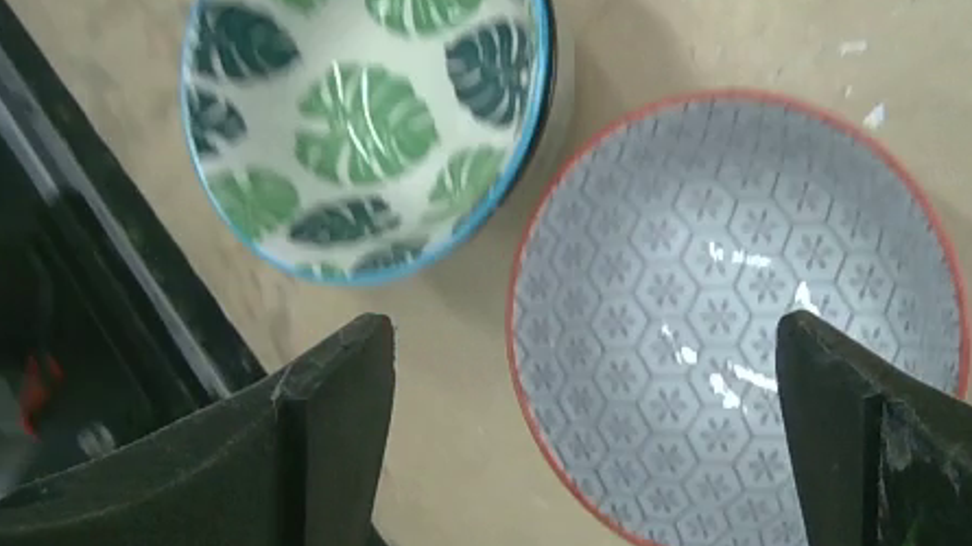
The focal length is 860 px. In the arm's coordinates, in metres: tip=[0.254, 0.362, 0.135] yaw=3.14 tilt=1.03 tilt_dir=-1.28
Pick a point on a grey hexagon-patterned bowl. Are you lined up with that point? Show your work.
Grey hexagon-patterned bowl: at (721, 212)
Going straight down, the gripper lands at: (741, 314)
Error right in the picture ≈ -0.003 m
Error up in the picture ≈ 0.028 m
Picture right, in the arm's axes = (cos(yaw), sin(yaw)) = (cos(3.14), sin(3.14)) = (-1.000, 0.002)
Picture up, in the arm's axes = (-sin(yaw), cos(yaw)) = (-0.002, -1.000)
Move = error right × picture right + error up × picture up = -0.003 × (-1.000, 0.002) + 0.028 × (-0.002, -1.000) = (0.003, -0.028) m
Target = tip + move = (0.254, 0.362) + (0.003, -0.028) = (0.257, 0.334) m
Length of the move = √(0.003² + (-0.028)²) = 0.028 m
Lined up (within 0.02 m)? 0.028 ≥ 0.02, so no
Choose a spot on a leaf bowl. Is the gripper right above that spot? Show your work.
Leaf bowl: at (368, 49)
Going straight down, the gripper lands at: (741, 314)
Error right in the picture ≈ -0.124 m
Error up in the picture ≈ 0.089 m
Picture right, in the arm's axes = (cos(yaw), sin(yaw)) = (cos(3.14), sin(3.14)) = (-1.000, 0.002)
Picture up, in the arm's axes = (-sin(yaw), cos(yaw)) = (-0.002, -1.000)
Move = error right × picture right + error up × picture up = -0.124 × (-1.000, 0.002) + 0.089 × (-0.002, -1.000) = (0.124, -0.089) m
Target = tip + move = (0.254, 0.362) + (0.124, -0.089) = (0.378, 0.273) m
Length of the move = √(0.124² + (-0.089)²) = 0.153 m
Lined up (within 0.02 m)? 0.153 ≥ 0.02, so no
